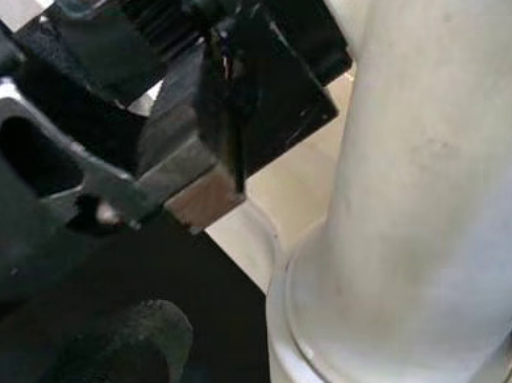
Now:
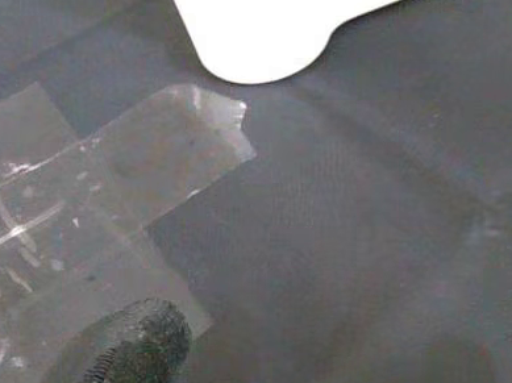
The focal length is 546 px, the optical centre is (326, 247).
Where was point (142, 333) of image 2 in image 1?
on the gripper
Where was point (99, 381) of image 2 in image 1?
on the gripper
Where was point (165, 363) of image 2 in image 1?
on the gripper
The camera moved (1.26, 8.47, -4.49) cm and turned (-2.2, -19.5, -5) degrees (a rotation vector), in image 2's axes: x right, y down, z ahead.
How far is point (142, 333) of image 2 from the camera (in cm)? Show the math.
In image 1: it moves with the camera, so can't triangulate
Depth by eye ≈ 8.3 cm
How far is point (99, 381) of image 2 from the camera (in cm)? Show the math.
In image 1: it moves with the camera, so can't triangulate
Depth by eye ≈ 7.0 cm
